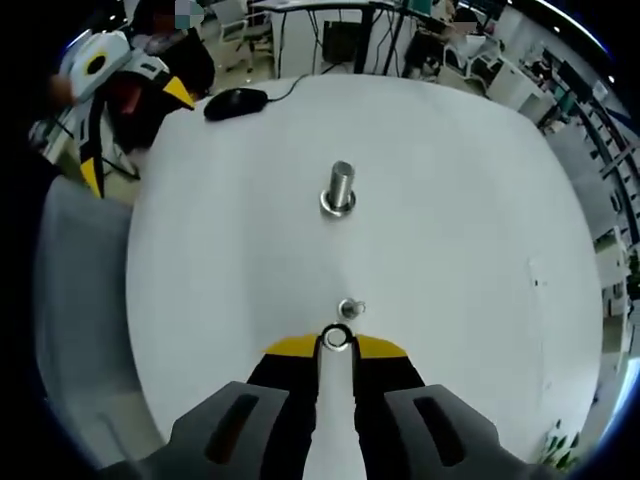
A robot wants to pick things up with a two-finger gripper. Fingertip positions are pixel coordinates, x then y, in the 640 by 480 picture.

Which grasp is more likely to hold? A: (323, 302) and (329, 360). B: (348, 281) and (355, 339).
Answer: B

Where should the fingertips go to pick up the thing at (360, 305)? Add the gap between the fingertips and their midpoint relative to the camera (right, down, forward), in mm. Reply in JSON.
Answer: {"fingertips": [[347, 291], [358, 328]], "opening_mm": 36, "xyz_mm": [24, 60, 187]}

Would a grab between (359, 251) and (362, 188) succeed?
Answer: No

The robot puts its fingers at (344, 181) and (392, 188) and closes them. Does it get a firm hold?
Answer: No

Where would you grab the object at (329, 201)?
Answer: [[318, 190], [359, 194]]

